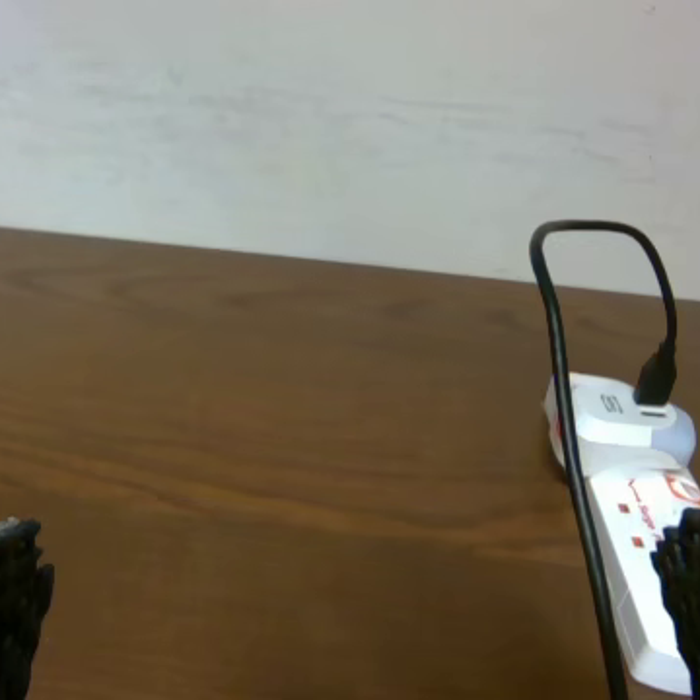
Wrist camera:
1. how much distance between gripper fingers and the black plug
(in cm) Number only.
29.0
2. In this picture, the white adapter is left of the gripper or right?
right
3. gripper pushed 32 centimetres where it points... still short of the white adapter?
nope
